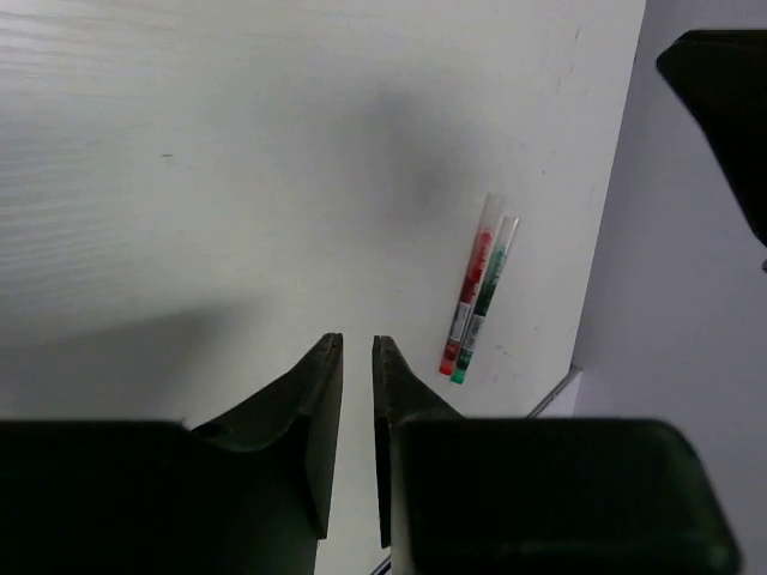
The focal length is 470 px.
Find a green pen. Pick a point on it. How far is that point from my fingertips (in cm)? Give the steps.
Where the fingertips would meet: at (357, 345), depth: about 14.9 cm
Green pen: at (509, 224), depth: about 38.1 cm
Ahead = object depth - fingertip depth = 38.1 - 14.9 = 23.2 cm
Right of the fingertips: about 11.5 cm
Down from the fingertips: about -7.1 cm
Distance = sqrt(ahead^2 + right^2 + down^2) = sqrt(23.2^2 + 11.5^2 + (-7.1)^2) = 26.8 cm
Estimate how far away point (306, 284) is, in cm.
23.4
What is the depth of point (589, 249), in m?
0.566
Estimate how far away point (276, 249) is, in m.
0.214
